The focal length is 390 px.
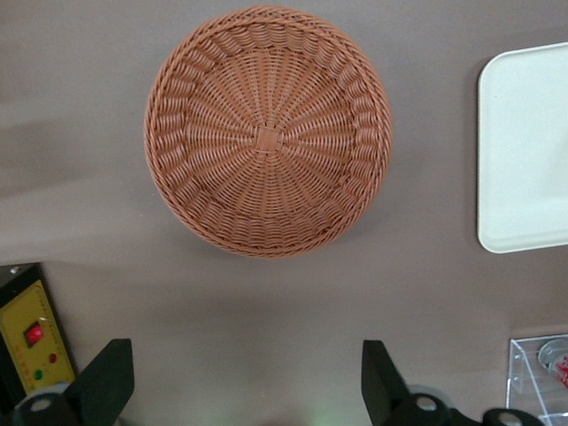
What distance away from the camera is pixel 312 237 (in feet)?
1.650

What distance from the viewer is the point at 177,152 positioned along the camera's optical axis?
499 mm

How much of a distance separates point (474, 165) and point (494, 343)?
0.291 meters

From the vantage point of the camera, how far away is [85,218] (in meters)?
0.551

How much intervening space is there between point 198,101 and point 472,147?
14.19 inches

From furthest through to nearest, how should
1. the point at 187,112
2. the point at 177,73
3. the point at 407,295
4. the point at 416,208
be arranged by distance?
the point at 407,295 → the point at 416,208 → the point at 187,112 → the point at 177,73

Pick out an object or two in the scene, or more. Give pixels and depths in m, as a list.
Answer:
- empty basket (268, 141): 0.505 m
- tray (533, 145): 0.514 m
- yellow panel (24, 326): 0.516 m

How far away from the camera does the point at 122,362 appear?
0.452 ft

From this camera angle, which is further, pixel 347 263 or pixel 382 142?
pixel 347 263

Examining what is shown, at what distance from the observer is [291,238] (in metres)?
0.515

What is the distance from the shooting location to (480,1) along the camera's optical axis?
46.6 cm

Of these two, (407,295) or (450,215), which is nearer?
(450,215)

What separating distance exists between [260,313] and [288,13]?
40.9 cm

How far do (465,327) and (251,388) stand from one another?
1.164 feet

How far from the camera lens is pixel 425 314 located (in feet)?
1.943

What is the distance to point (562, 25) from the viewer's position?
473 millimetres

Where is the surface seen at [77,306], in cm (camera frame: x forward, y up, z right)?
(59.4, -14.5, -32.0)

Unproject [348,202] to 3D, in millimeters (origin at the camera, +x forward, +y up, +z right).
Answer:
(497, 13, 82)
